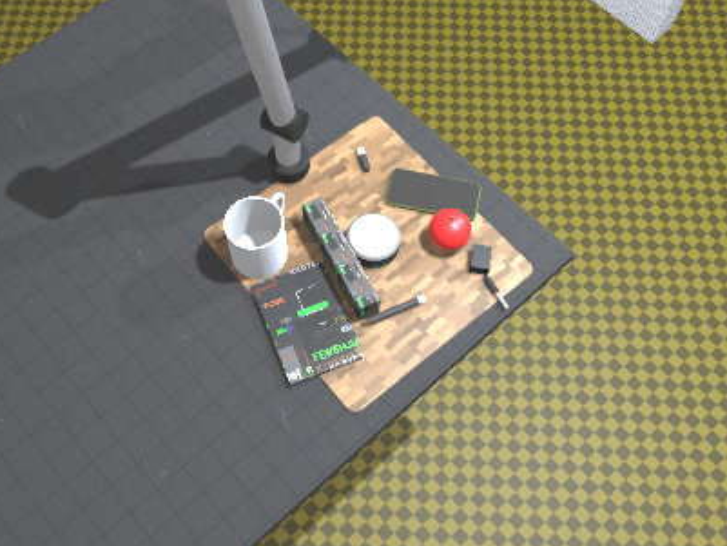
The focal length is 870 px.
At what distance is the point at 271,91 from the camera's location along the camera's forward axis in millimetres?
1213

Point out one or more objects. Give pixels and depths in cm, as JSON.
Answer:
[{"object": "mug", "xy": [256, 231], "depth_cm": 140.4}, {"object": "phone", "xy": [432, 193], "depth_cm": 143.7}, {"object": "can", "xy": [374, 240], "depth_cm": 136.6}, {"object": "book", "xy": [307, 321], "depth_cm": 133.3}]

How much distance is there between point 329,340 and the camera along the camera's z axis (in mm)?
1321

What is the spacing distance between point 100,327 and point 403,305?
46.7 centimetres

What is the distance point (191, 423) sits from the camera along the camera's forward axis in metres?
1.272

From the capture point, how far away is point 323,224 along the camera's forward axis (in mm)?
1361

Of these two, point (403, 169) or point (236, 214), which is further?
point (403, 169)

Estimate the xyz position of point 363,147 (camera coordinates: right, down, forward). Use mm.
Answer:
(0, -211, 1471)

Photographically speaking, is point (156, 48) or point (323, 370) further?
point (156, 48)

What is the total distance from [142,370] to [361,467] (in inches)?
38.78

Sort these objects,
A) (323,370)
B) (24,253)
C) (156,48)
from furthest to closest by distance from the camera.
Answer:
(156,48) > (24,253) > (323,370)

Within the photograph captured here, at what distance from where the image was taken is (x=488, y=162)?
8.417 ft

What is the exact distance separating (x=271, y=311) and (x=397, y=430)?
966 millimetres

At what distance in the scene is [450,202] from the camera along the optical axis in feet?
4.691

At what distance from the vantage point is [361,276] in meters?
1.323

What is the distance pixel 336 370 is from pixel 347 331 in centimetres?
6.3

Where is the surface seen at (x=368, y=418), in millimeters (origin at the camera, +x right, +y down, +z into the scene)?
(8, 211, 1282)

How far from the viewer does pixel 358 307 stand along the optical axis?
4.273ft
